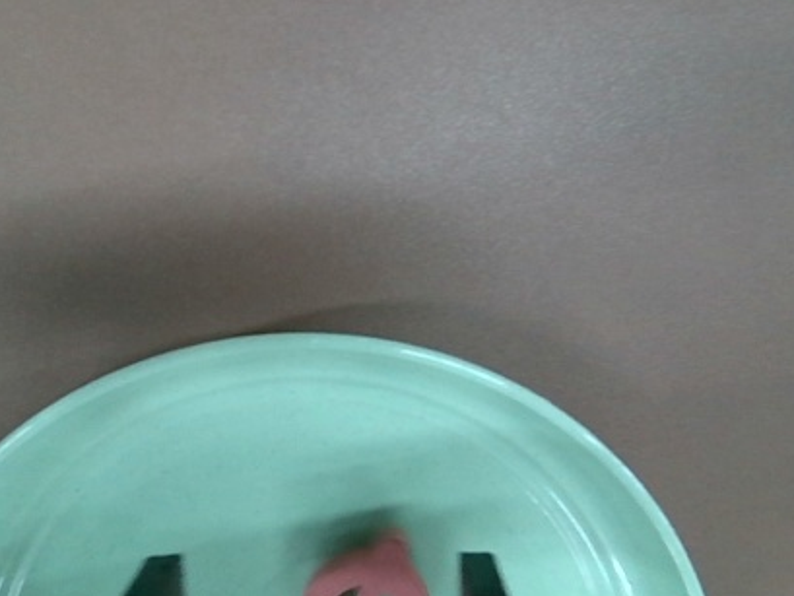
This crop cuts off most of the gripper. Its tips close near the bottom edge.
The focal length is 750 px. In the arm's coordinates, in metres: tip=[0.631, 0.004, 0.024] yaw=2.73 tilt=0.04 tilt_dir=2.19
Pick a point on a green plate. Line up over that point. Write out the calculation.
Green plate: at (233, 455)
Going straight down, the gripper lands at: (321, 545)
Offset right in the image ~ -0.020 m
Offset up in the image ~ 0.024 m
Image right, in the arm's axes = (cos(yaw), sin(yaw)) = (cos(2.73), sin(2.73)) = (-0.916, 0.400)
Image up, in the arm's axes = (-sin(yaw), cos(yaw)) = (-0.400, -0.916)
Move = offset right * image right + offset up * image up = -0.020 * (-0.916, 0.400) + 0.024 * (-0.400, -0.916) = (0.009, -0.030) m
Target = tip + move = (0.631, 0.004) + (0.009, -0.030) = (0.640, -0.026) m
Length of the move = sqrt(0.009**2 + (-0.030)**2) = 0.031 m
Lined up to begin with (within 0.02 m)? 0.031 >= 0.02, so no
